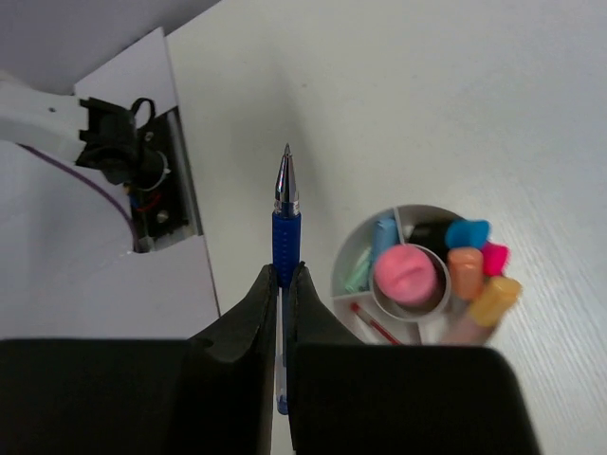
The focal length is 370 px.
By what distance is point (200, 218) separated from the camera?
0.543 meters

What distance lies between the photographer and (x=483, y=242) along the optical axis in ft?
0.951

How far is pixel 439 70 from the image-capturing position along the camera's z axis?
460 mm

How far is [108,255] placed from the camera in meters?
0.591

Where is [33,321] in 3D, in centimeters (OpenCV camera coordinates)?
(-45.7, 15.0, 62.2)

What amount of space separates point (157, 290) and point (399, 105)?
0.418 metres

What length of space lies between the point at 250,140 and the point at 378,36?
0.747 ft

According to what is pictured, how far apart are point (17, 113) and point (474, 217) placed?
502 mm

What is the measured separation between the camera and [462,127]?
432mm

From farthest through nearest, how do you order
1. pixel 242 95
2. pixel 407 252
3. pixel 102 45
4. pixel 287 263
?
pixel 102 45 > pixel 242 95 > pixel 407 252 > pixel 287 263

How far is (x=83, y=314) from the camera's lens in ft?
1.907

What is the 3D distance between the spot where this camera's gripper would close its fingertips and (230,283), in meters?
0.361

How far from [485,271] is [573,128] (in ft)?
0.741

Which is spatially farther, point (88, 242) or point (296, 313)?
point (88, 242)

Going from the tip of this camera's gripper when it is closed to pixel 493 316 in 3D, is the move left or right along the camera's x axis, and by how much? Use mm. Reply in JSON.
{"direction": "right", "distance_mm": 152}

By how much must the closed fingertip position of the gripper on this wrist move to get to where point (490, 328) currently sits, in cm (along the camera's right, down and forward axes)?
(15.4, 5.9, 14.1)

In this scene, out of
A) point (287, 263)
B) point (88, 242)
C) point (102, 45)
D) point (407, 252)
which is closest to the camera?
point (287, 263)

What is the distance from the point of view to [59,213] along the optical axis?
0.663 m

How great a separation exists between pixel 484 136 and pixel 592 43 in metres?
0.147

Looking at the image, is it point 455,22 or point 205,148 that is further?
point 205,148

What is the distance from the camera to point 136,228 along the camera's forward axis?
0.570 meters

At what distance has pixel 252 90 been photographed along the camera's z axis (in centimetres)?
56.4

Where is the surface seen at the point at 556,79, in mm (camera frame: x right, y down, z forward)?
(279, -170, 406)

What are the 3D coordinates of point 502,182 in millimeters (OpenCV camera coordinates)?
(216, -55, 401)

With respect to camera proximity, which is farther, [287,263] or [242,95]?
[242,95]

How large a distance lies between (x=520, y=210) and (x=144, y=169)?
48.0cm

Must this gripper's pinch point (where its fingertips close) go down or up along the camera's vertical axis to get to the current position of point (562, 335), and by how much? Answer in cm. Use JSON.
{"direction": "down", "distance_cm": 8.0}
